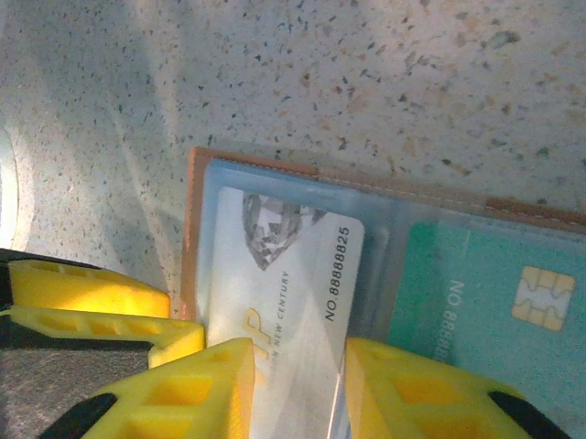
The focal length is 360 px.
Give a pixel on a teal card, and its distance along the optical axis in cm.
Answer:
(476, 303), 7.5 cm

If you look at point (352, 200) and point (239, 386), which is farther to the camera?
point (352, 200)

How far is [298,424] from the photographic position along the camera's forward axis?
0.104 metres

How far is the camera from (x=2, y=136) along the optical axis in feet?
0.935

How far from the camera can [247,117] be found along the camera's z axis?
0.415 ft

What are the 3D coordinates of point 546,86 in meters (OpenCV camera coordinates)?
(0.053, -0.029, 0.074)

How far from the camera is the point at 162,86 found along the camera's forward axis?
15.7 cm

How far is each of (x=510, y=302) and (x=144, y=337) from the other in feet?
0.313

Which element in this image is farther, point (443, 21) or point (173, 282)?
point (173, 282)

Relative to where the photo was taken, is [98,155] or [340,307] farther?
[98,155]

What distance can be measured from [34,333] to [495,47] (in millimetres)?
128

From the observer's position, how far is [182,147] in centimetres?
14.9

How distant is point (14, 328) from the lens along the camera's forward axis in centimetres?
8.7

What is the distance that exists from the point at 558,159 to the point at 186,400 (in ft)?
0.299

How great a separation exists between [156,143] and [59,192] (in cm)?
11.3

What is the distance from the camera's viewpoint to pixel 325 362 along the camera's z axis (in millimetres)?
100

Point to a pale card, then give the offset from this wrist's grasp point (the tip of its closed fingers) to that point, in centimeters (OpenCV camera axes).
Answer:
[275,293], offset (-0.7, -1.4, 1.4)

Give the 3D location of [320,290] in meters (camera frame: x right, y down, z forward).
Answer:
(0.007, 0.018, 0.099)

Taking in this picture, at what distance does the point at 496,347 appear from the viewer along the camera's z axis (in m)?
0.072
